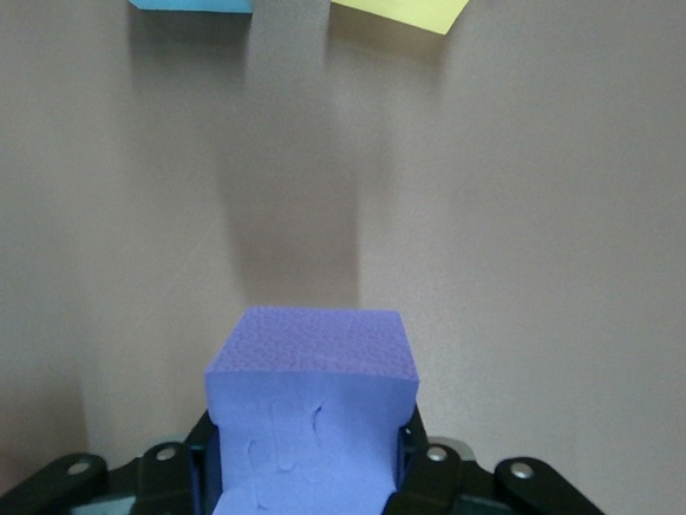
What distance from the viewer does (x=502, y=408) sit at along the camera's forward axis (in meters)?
0.273

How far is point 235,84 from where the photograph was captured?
0.794 ft

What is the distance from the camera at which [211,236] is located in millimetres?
256

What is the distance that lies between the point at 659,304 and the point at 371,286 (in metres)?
0.167

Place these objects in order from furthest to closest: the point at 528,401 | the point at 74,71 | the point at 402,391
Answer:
the point at 528,401 → the point at 74,71 → the point at 402,391

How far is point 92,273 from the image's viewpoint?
260 millimetres

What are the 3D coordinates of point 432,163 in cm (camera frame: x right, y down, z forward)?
(4.9, -5.1, 24.9)

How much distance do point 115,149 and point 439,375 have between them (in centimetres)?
22.3

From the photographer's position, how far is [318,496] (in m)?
0.133

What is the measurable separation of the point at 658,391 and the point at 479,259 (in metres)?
0.137

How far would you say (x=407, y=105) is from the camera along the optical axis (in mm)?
244

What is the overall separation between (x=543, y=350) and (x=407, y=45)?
18.7 centimetres

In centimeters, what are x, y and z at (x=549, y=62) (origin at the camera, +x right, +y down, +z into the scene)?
(10.9, -10.3, 23.9)

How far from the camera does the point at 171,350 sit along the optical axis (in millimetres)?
268

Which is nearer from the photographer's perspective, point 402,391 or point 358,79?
point 402,391

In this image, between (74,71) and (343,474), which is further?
(74,71)

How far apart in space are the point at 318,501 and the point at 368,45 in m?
0.212

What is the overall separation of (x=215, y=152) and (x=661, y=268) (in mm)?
259

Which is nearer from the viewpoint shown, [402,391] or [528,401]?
[402,391]

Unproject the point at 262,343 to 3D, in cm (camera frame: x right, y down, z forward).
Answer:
(-2.5, 2.7, 14.3)

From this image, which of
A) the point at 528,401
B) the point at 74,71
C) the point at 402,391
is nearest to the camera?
the point at 402,391

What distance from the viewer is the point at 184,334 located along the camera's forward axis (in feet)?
0.874

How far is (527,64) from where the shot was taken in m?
0.240
